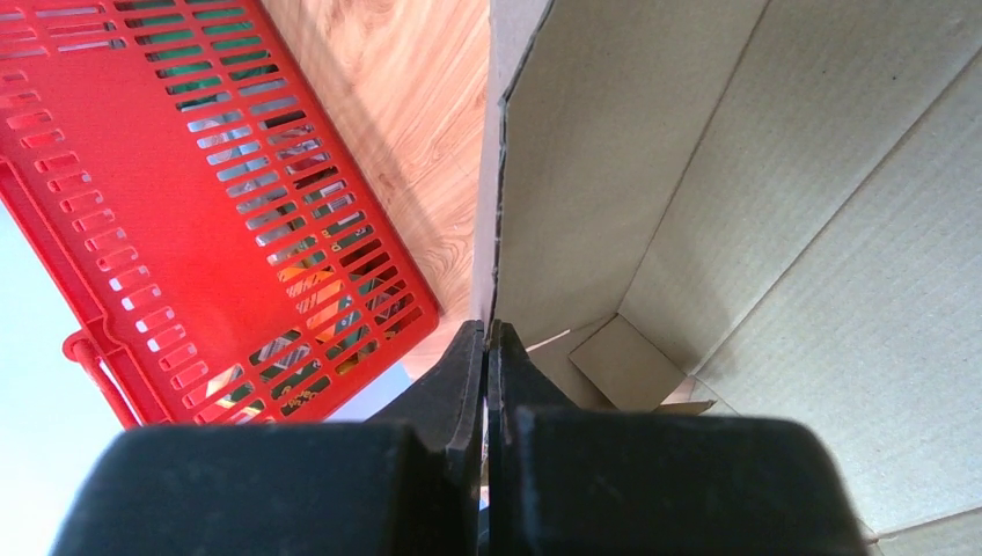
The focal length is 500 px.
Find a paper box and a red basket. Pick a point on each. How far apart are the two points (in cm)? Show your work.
Paper box: at (731, 205), depth ≈ 20.0 cm
Red basket: at (196, 209), depth ≈ 37.6 cm
Gap across the image ≈ 32.1 cm
Depth gap = 37.6 - 20.0 = 17.6 cm
Straight-line distance = √(gap across the image² + depth gap²) = √(32.1² + 17.6²) = 36.6 cm
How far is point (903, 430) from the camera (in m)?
0.179
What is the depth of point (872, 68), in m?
0.148
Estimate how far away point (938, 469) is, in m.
0.174
